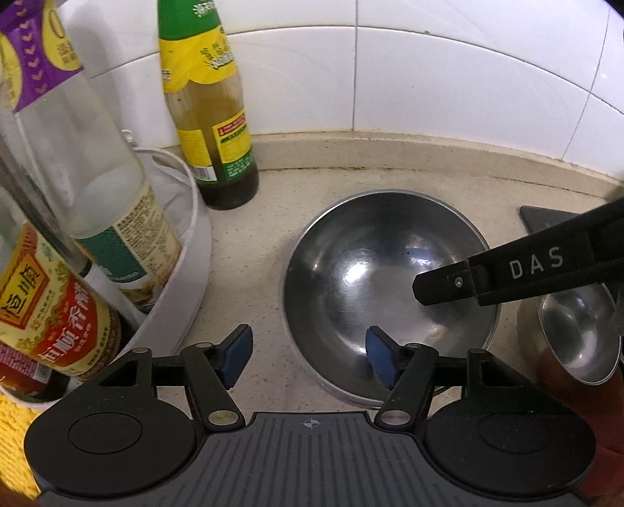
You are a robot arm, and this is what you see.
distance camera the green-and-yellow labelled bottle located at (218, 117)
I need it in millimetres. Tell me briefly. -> 205 mm from the camera.
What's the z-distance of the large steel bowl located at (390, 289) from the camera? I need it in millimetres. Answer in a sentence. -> The large steel bowl located at (390, 289) sits about 160 mm away.
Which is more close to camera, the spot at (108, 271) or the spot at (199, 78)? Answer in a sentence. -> It looks like the spot at (108, 271) is nearer.
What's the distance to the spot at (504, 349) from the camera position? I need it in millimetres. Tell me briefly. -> About 192 mm from the camera.
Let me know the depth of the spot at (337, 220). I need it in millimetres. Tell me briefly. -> 155 mm from the camera.
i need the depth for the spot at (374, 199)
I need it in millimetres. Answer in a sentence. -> It's 152 mm away.
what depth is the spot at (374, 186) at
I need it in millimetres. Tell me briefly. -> Roughly 303 mm.
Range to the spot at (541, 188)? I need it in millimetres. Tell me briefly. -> Maybe 310 mm.
